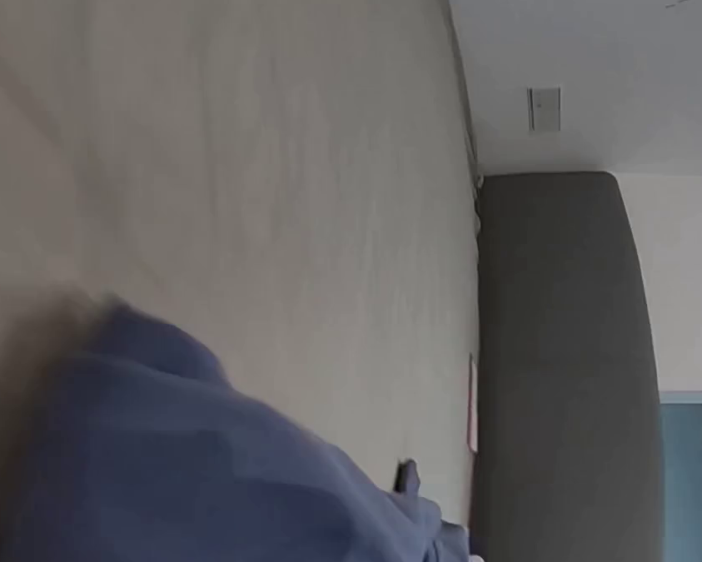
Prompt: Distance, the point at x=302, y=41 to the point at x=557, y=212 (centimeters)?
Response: Around 145.4 cm, point to point.

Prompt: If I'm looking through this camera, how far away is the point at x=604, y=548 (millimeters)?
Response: I'd say 889 mm.

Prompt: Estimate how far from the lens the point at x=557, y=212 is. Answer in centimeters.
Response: Its depth is about 147.2 cm.

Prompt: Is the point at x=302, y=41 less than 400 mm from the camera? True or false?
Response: true

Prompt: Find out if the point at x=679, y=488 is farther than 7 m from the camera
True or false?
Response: false

